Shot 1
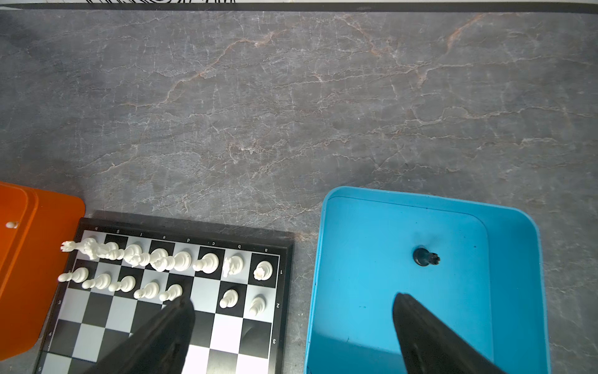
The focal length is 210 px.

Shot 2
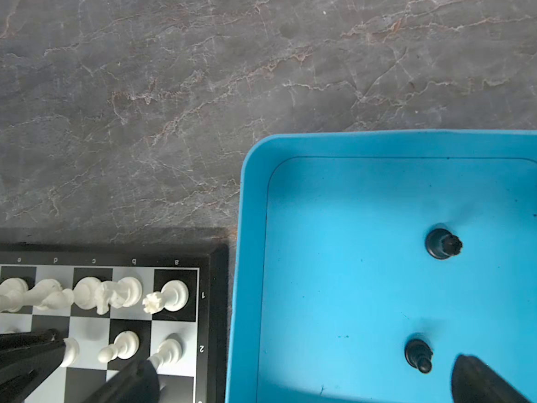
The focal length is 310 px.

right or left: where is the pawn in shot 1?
left
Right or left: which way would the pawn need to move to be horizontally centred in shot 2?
left
